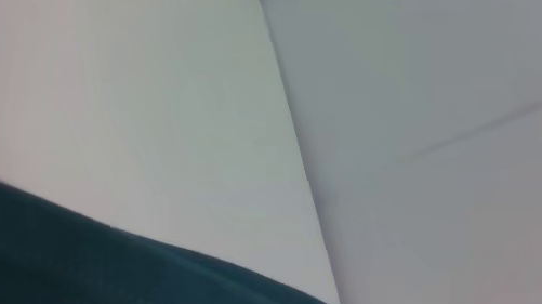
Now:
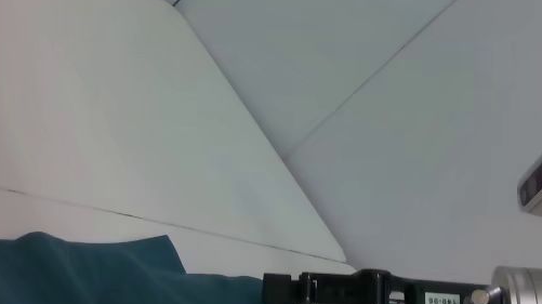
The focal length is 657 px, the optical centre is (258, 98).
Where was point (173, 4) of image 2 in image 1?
out of view
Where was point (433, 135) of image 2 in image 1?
[511, 244]
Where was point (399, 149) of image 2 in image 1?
[462, 245]
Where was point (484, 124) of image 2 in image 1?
out of view
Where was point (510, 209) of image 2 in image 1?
out of view
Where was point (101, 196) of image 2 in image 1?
[37, 175]
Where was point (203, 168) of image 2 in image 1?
[211, 183]
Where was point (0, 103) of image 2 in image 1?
out of view
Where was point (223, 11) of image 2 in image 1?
[307, 13]
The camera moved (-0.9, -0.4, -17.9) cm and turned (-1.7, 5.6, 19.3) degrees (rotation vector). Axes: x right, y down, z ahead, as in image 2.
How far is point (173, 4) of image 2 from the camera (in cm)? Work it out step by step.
In image 1: out of view, so can't triangulate
Depth by eye ≈ 120.3 cm
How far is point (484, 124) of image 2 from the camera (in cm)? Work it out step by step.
In image 1: out of view, so can't triangulate
Depth by eye ≈ 87.9 cm
